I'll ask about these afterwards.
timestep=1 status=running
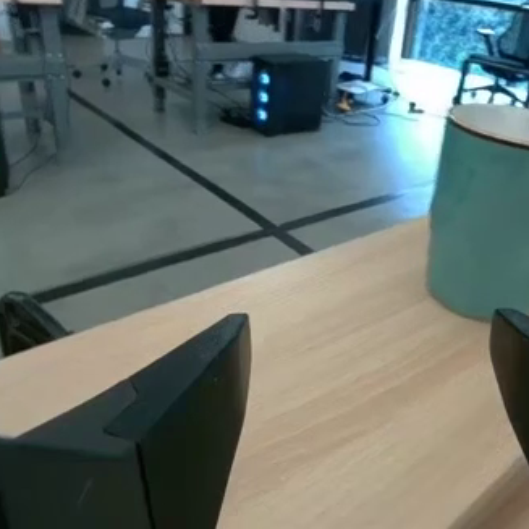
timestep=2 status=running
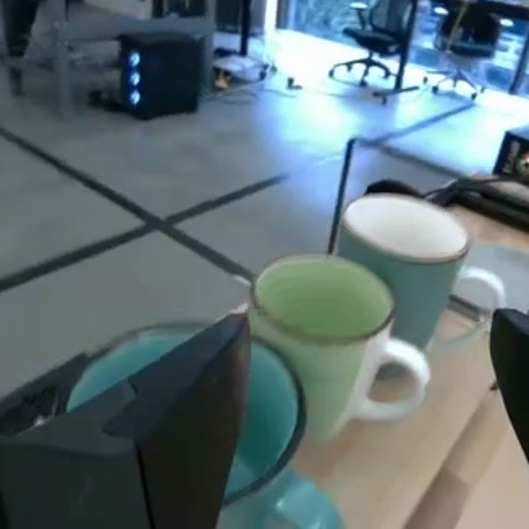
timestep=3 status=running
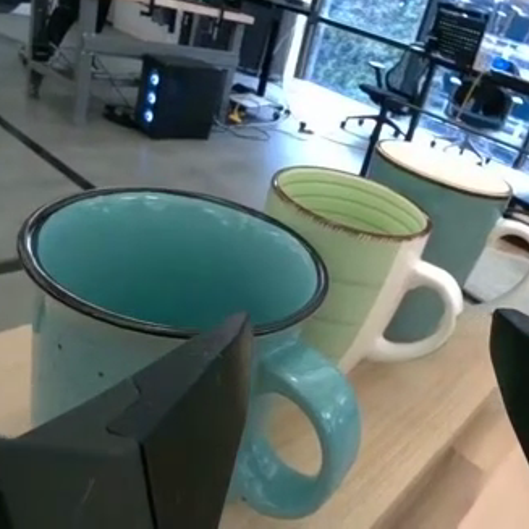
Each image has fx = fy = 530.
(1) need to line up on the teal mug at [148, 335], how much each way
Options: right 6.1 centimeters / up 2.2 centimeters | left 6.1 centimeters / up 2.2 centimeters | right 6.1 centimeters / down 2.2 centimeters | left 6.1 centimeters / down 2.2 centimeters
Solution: left 6.1 centimeters / down 2.2 centimeters
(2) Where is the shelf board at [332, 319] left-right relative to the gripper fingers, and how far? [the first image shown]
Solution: left 0.4 centimeters
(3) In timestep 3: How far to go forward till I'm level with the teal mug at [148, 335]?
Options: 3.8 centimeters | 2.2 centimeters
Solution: 3.8 centimeters
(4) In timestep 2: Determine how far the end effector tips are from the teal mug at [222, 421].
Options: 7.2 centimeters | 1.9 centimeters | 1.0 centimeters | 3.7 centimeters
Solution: 3.7 centimeters
